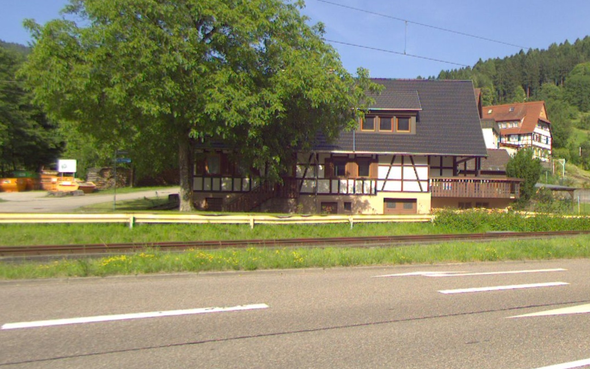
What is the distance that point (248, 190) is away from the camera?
33741 mm

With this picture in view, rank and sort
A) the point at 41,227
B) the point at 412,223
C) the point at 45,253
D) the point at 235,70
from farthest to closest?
the point at 235,70
the point at 412,223
the point at 41,227
the point at 45,253

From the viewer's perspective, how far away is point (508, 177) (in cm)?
3476

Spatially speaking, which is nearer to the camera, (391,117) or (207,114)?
(207,114)

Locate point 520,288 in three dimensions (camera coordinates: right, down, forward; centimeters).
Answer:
(375, 167, 853)

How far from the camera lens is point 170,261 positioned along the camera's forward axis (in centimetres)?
1021

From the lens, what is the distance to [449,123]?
1342 inches

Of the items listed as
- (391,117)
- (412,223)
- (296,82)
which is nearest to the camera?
(412,223)

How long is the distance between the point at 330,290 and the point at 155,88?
17009 millimetres

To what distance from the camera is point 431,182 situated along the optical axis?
34339mm

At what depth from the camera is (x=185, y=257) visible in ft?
33.6

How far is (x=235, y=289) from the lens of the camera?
335 inches

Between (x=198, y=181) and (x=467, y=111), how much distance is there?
1789 centimetres

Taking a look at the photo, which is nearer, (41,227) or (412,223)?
(41,227)

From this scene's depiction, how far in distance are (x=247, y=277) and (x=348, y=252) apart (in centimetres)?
269

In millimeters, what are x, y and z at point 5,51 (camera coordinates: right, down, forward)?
(-34446, -15417, 72117)

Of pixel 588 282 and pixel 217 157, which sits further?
pixel 217 157

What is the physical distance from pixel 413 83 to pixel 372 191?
8.79 meters

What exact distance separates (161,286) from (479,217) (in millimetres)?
17825

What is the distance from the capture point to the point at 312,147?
109 feet

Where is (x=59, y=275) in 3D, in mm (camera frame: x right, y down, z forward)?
(-3714, 1405, 9349)

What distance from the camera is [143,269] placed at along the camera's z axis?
970 centimetres

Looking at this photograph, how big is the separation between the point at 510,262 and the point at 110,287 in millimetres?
8197
